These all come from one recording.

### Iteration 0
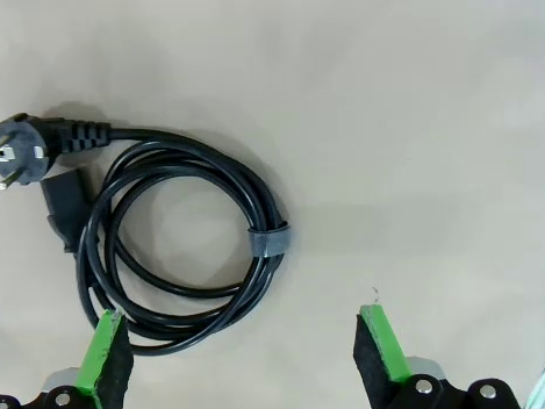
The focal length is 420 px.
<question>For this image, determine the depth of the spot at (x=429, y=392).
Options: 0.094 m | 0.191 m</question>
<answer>0.094 m</answer>
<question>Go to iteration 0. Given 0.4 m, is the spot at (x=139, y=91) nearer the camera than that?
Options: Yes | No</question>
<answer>Yes</answer>
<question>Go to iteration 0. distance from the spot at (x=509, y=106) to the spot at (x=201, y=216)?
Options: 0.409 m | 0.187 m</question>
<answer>0.187 m</answer>

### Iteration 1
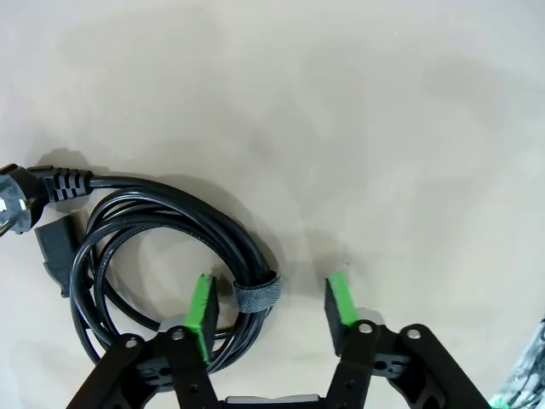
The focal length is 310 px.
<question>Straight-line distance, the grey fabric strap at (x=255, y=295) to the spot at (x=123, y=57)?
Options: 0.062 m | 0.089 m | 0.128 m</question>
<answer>0.128 m</answer>
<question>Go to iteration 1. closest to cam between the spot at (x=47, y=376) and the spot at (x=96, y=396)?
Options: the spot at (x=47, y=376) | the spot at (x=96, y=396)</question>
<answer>the spot at (x=96, y=396)</answer>

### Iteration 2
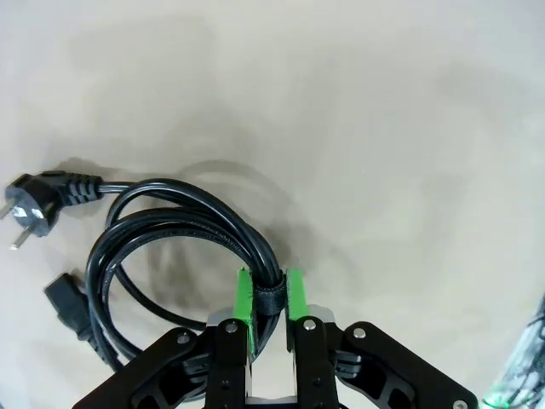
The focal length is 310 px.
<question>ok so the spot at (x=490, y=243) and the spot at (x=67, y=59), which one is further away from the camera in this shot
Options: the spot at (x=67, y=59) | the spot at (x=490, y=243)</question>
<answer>the spot at (x=490, y=243)</answer>
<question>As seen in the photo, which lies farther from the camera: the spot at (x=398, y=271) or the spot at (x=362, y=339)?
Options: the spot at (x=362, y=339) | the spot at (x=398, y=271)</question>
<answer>the spot at (x=398, y=271)</answer>
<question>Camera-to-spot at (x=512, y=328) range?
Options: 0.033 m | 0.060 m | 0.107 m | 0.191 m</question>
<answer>0.191 m</answer>

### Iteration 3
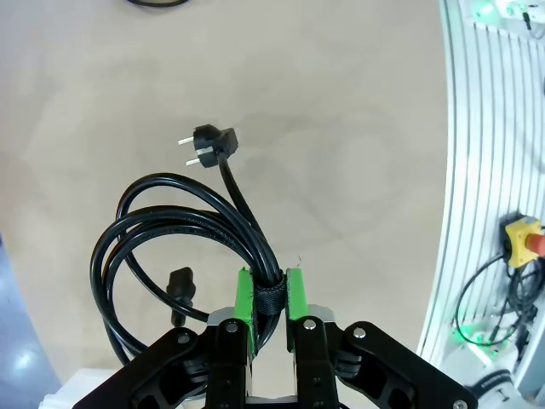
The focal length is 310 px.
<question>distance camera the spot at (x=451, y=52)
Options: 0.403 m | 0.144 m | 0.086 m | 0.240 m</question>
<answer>0.403 m</answer>
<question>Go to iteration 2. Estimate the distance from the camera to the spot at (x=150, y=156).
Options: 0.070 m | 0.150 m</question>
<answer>0.150 m</answer>
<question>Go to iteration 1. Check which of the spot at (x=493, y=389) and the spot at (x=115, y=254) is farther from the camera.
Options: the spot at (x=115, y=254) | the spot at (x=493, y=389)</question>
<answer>the spot at (x=493, y=389)</answer>

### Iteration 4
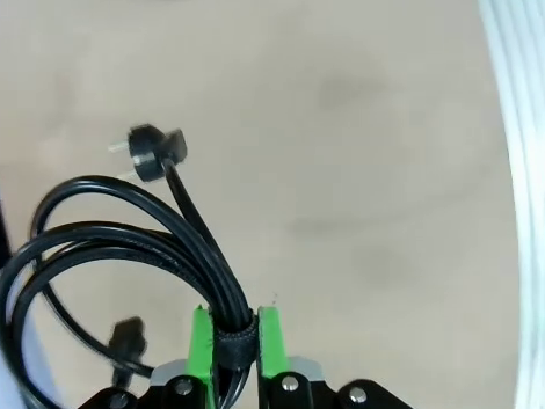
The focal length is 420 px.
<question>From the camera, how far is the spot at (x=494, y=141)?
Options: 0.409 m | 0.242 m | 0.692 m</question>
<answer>0.409 m</answer>
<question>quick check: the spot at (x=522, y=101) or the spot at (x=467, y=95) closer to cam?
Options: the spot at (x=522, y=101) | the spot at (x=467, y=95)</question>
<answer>the spot at (x=467, y=95)</answer>

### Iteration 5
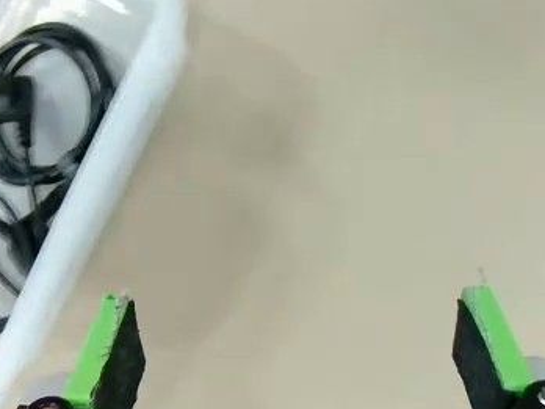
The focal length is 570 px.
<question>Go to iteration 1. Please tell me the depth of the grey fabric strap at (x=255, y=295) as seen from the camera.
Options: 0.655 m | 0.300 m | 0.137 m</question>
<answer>0.137 m</answer>
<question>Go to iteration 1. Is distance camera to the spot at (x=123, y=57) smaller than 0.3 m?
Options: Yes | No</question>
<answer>Yes</answer>
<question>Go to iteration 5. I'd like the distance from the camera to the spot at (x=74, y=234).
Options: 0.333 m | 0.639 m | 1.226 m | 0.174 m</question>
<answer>0.333 m</answer>
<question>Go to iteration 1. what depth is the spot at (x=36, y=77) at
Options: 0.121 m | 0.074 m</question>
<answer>0.121 m</answer>
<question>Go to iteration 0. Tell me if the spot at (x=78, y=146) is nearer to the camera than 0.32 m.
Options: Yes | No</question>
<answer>Yes</answer>
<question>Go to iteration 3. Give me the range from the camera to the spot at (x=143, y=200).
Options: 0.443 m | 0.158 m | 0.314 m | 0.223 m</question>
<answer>0.314 m</answer>
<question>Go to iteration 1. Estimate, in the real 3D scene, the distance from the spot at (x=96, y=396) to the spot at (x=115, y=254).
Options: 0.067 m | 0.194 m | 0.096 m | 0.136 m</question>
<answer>0.096 m</answer>
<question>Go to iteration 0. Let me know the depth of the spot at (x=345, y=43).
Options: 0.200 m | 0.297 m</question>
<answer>0.200 m</answer>
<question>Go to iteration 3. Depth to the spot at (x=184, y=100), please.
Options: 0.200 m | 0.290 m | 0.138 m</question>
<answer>0.290 m</answer>
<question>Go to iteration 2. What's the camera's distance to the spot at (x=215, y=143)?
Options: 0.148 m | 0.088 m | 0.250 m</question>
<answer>0.148 m</answer>
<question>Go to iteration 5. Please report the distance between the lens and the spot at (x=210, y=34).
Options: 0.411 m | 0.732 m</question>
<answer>0.411 m</answer>
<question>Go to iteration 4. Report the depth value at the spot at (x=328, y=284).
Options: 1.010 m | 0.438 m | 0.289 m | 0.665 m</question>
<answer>0.438 m</answer>
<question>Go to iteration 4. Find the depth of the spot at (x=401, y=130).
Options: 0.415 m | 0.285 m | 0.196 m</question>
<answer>0.415 m</answer>
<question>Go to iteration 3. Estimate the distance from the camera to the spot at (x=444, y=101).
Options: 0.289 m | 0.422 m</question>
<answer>0.289 m</answer>
